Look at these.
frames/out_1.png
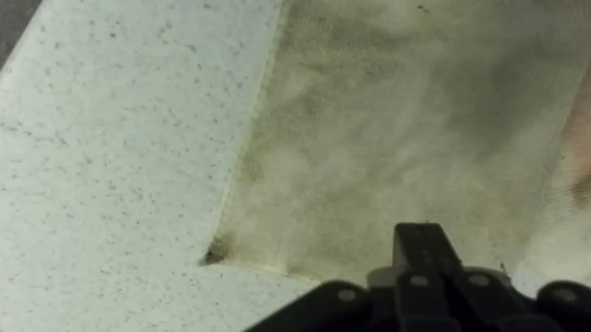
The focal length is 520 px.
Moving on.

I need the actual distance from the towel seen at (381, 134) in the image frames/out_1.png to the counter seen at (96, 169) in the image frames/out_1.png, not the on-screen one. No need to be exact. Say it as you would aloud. one hundred twenty-two millimetres
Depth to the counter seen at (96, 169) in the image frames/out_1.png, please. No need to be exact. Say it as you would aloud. two hundred twenty-five millimetres
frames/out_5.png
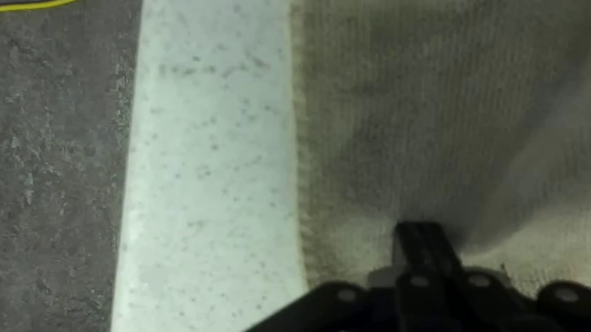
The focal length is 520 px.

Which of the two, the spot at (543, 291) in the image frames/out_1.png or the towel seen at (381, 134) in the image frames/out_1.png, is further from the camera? the towel seen at (381, 134) in the image frames/out_1.png
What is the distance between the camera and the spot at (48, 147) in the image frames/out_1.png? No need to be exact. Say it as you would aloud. two hundred nineteen millimetres
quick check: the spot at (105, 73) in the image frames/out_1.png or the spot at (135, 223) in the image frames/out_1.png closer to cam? the spot at (105, 73) in the image frames/out_1.png
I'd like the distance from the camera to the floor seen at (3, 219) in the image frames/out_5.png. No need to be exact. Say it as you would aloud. one thousand one hundred sixty-seven millimetres
